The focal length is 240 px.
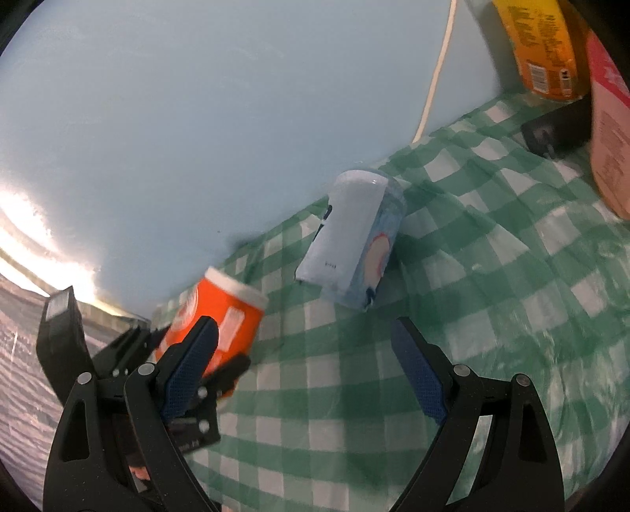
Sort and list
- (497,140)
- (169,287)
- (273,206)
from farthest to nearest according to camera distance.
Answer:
1. (169,287)
2. (273,206)
3. (497,140)

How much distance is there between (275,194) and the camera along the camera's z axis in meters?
0.317

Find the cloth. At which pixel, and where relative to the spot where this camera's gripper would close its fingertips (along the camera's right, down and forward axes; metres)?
[492,295], offset (0.129, -0.009, 0.002)

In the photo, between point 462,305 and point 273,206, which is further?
point 273,206

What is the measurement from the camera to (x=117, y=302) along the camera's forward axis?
559mm

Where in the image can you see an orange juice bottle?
(540, 43)

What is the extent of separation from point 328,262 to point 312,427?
5.66 inches

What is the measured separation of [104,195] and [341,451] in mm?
448

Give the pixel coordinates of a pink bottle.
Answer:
[610, 130]

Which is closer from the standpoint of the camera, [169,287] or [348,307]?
[348,307]

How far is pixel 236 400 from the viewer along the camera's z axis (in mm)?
241

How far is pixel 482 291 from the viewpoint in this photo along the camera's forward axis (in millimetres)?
138

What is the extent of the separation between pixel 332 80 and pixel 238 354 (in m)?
0.264

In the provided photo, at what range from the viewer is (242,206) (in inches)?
12.98

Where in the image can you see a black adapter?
(559,130)

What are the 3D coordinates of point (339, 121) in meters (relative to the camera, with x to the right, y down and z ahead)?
(0.037, -0.148, 0.238)

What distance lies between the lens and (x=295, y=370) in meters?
0.215

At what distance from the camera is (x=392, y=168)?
0.839 ft

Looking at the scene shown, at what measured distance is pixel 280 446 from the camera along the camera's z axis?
0.582 ft

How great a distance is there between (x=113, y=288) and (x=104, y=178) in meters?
0.380

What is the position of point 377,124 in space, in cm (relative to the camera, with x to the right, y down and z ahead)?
(8.1, -15.0, 23.9)
